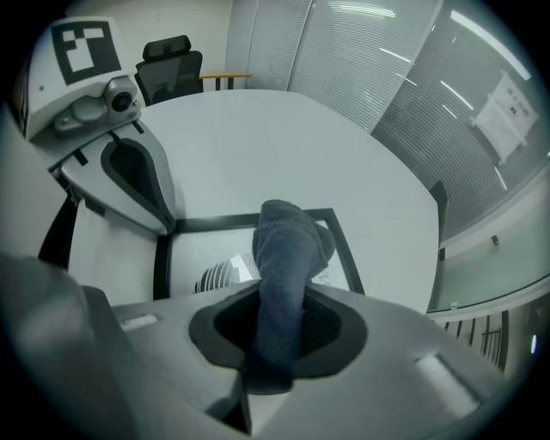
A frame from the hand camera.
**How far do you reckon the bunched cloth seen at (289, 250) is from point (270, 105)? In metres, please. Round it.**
0.53 metres.

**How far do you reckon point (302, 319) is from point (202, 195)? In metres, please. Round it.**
0.17 metres.

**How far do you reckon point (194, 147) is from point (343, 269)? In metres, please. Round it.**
0.30 metres.

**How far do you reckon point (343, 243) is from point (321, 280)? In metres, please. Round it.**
0.06 metres.

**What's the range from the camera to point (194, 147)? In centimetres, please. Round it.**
20 centimetres.

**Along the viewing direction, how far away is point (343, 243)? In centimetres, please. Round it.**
15 centimetres.

